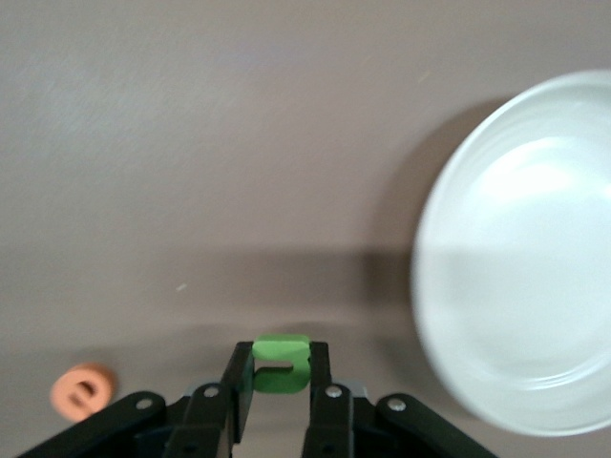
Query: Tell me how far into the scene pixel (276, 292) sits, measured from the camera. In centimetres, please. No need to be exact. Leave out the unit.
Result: 20
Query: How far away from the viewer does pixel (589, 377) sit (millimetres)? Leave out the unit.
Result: 224
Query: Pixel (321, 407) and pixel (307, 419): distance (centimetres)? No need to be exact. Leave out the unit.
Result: 11
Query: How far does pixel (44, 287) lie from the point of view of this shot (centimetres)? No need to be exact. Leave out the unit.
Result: 18
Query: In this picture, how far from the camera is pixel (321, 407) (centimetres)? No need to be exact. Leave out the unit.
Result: 11
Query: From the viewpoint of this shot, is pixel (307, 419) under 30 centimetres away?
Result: yes
